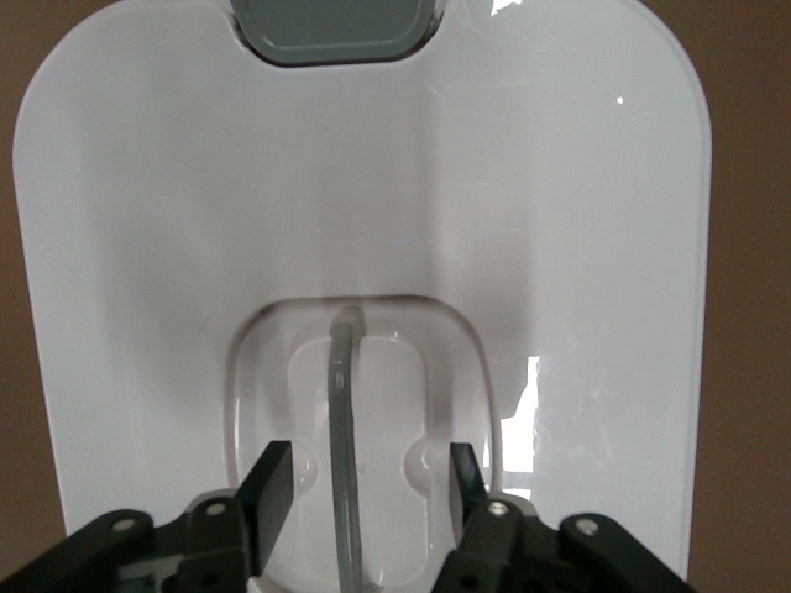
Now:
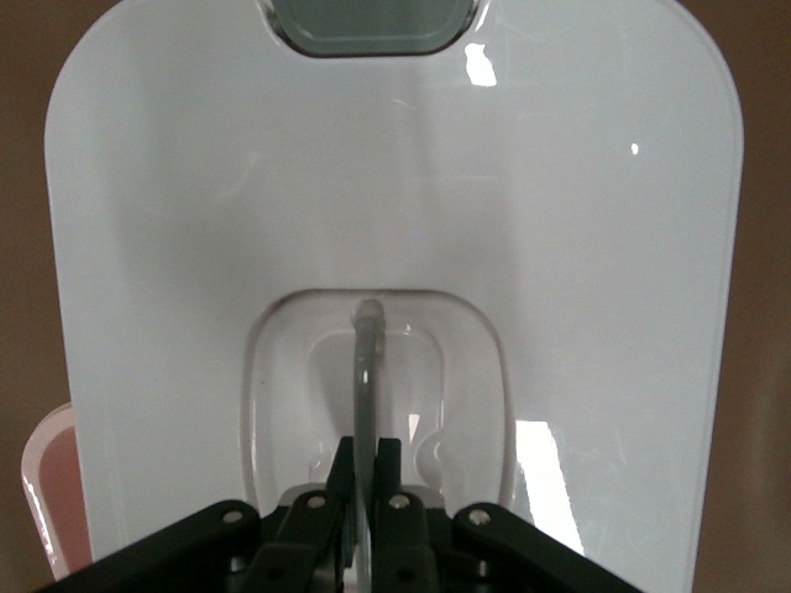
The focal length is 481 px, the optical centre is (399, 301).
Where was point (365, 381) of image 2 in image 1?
moved
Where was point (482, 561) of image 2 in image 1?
on the gripper
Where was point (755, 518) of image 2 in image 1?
out of view
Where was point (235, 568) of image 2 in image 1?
on the gripper
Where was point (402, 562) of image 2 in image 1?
on the gripper
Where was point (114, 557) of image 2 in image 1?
on the gripper
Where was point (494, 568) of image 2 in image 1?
on the gripper
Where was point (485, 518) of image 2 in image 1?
on the gripper
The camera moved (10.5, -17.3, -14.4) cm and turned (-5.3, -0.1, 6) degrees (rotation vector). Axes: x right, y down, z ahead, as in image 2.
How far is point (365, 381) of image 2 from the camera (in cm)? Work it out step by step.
Same point in image 1: it moved, so can't triangulate
Depth ≈ 15.9 cm
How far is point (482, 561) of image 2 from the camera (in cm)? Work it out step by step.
Same point in image 1: it moves with the camera, so can't triangulate
Depth ≈ 10.4 cm
